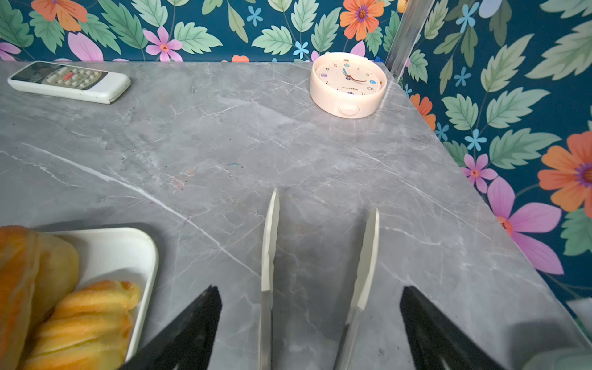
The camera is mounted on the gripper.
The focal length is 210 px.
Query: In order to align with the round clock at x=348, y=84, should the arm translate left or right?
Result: Right.
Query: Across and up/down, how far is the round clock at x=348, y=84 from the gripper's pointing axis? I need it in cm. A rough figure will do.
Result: Right: 7 cm, then up: 7 cm.
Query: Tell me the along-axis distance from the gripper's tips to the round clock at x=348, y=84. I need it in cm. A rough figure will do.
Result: 30 cm.
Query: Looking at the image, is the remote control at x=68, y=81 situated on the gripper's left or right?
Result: Left.
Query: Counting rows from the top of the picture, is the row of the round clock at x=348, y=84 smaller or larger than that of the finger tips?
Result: Smaller.
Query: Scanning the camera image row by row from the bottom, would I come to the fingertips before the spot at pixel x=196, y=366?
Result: No.
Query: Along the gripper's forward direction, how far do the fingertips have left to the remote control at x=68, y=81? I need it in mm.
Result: 247 mm.
